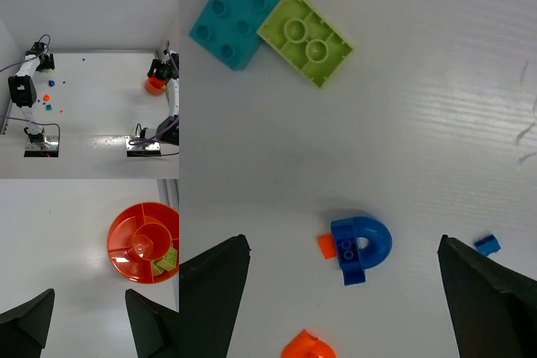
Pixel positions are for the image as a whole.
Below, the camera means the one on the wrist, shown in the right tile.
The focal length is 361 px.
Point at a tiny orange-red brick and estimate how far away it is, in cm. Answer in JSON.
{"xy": [327, 246], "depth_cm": 26.3}
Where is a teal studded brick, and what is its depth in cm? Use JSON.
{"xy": [235, 17], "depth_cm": 20.1}
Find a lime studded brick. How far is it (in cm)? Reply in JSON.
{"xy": [307, 38], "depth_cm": 20.4}
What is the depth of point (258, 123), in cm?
23.8
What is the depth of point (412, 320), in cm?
29.2
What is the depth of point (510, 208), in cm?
25.9
